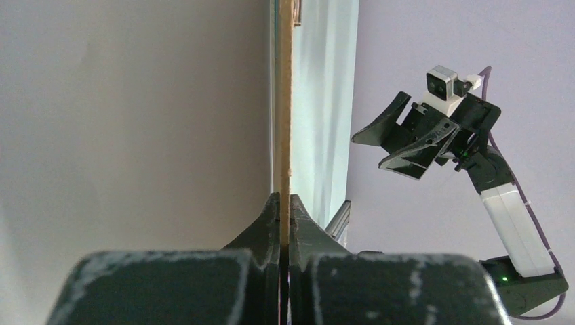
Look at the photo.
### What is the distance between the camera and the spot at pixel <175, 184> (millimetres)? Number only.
244

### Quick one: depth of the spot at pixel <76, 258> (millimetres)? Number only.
177

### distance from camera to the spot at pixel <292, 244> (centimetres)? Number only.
8

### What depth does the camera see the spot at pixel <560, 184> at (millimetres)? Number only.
745

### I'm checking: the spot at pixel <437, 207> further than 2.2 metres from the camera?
Nope

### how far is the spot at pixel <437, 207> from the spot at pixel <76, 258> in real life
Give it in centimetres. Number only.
92

